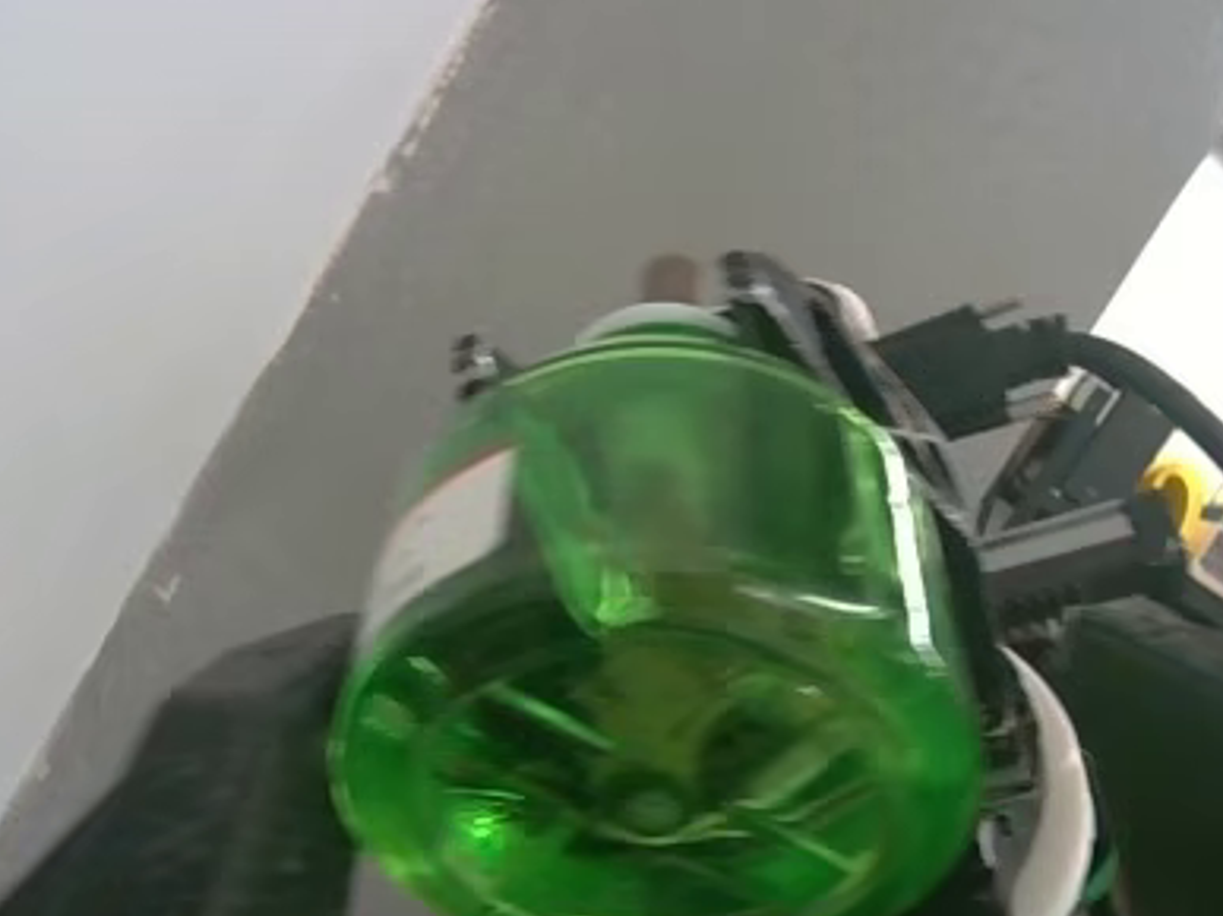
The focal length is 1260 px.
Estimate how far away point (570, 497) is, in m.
0.089
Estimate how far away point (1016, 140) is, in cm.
68.2
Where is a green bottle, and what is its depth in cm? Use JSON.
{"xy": [658, 728], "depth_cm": 8.3}
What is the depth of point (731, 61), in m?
0.655
